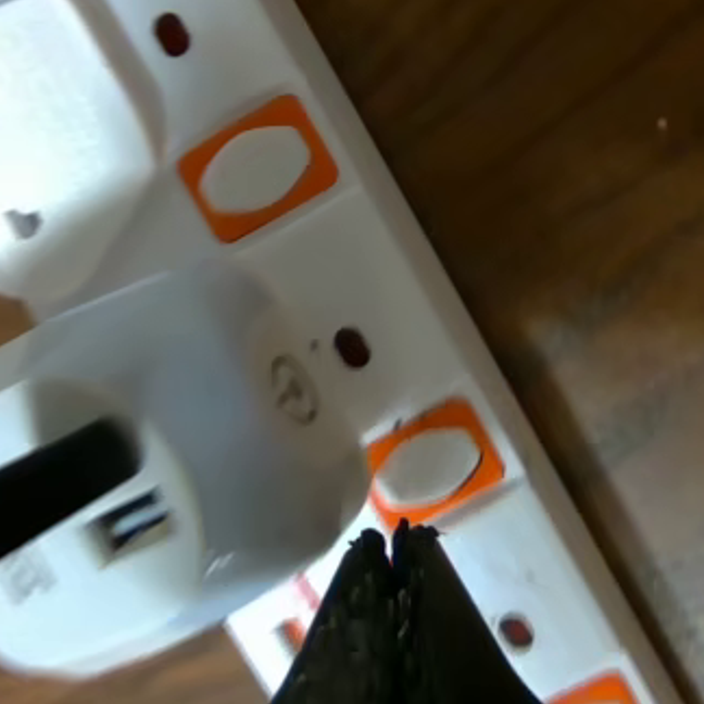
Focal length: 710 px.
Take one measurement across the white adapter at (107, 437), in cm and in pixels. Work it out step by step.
Real size ≈ 4.7 cm
Edges: (43, 323), (211, 624)
Apparent size = √((211 − 43)² + (624 − 323)²) = 345 px
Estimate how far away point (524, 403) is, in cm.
13.0
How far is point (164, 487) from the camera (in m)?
0.09
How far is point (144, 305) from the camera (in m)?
0.09
